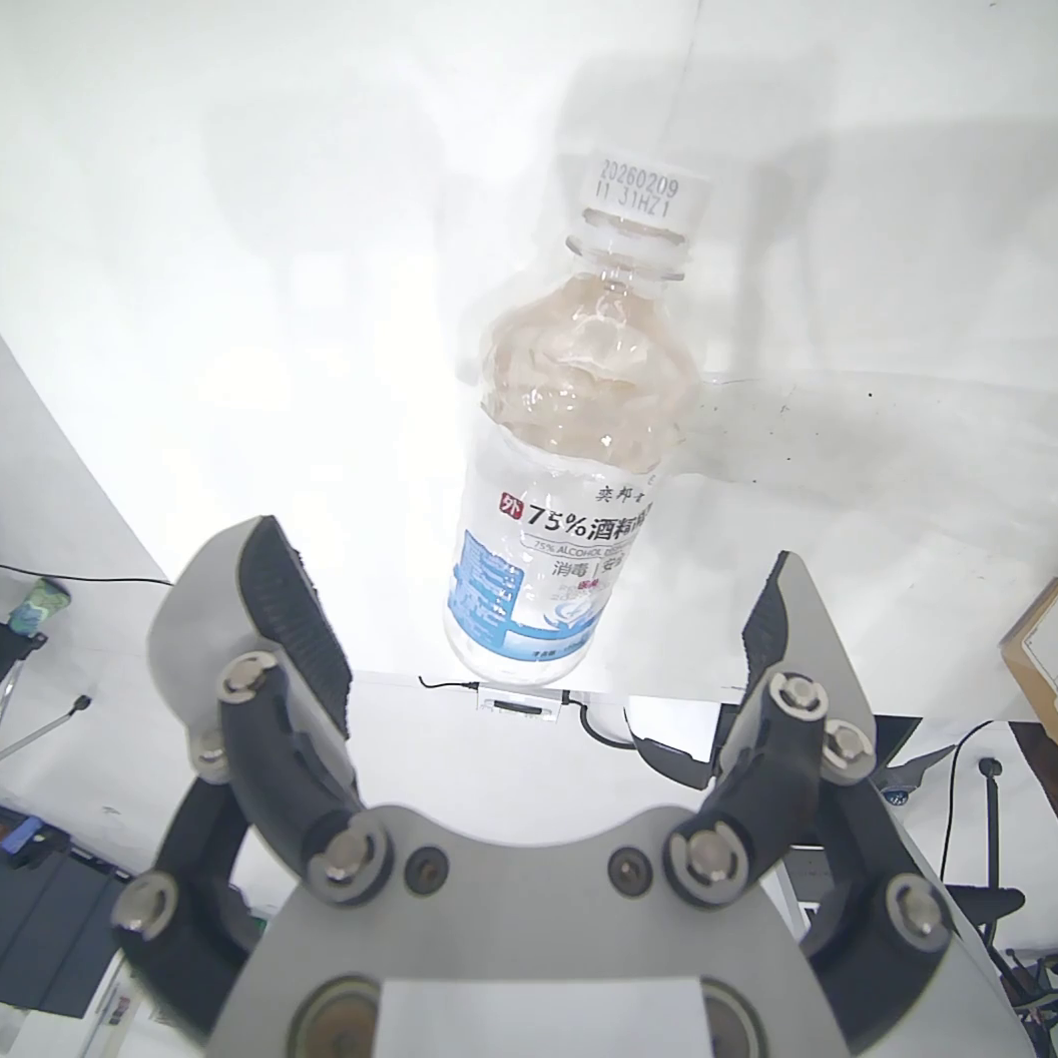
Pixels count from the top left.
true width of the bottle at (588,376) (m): 0.058
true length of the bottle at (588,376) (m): 0.165
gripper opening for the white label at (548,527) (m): 0.054
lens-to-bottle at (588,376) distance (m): 0.125
